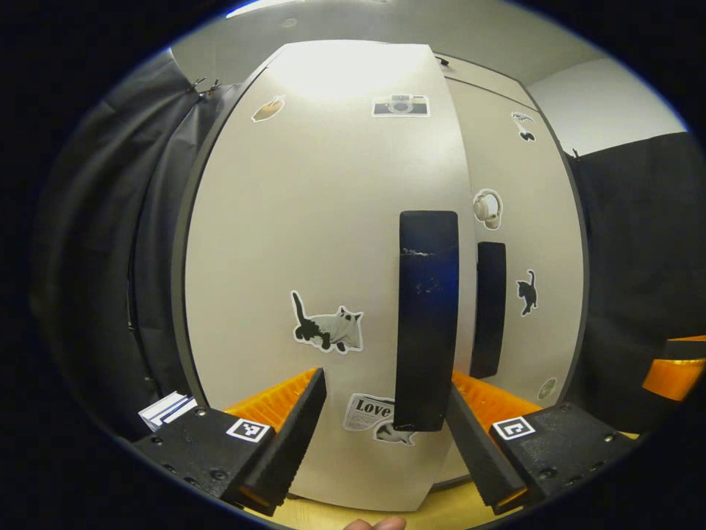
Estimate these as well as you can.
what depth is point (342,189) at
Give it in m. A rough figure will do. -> 0.16
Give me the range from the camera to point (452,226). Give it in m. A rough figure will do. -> 0.11
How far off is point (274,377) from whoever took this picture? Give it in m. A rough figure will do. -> 0.15
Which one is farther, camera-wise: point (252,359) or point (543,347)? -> point (543,347)
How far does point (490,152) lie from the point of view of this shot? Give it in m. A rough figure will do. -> 0.25
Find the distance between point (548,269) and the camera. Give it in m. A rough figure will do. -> 0.22
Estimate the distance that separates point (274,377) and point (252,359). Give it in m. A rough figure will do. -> 0.02
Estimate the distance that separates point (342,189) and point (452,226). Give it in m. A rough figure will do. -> 0.09
